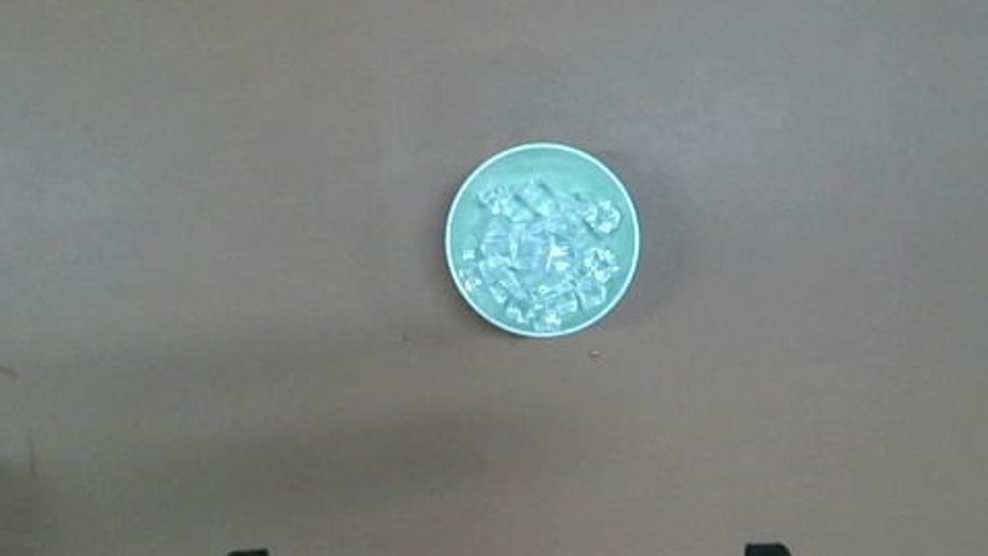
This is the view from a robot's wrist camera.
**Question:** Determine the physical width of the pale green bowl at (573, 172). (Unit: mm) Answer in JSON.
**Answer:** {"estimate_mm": 136}

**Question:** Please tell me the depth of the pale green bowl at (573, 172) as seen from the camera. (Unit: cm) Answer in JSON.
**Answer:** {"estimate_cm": 57.4}

